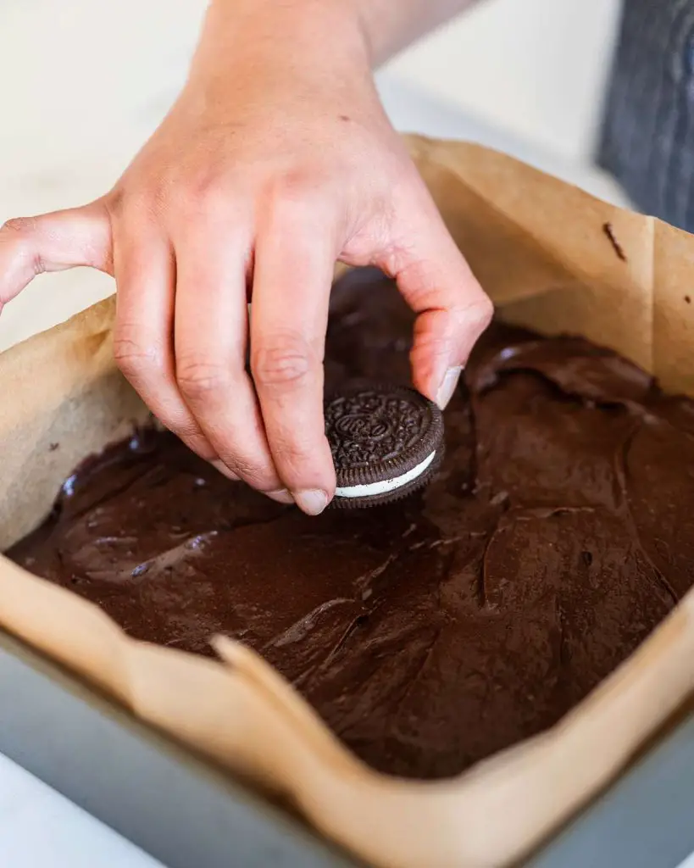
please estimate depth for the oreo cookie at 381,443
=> About 44.8 centimeters.
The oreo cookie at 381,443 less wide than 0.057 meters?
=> Yes.
